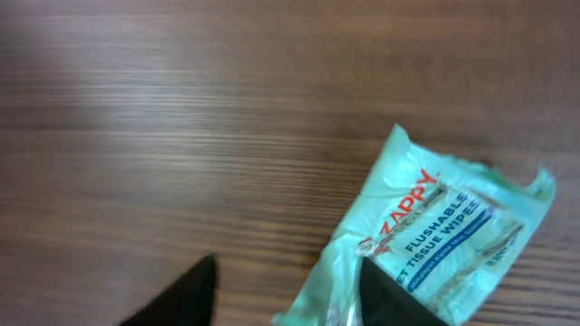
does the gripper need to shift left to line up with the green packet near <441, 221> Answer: No.
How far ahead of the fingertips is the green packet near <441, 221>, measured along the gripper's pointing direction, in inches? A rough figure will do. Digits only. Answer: 2
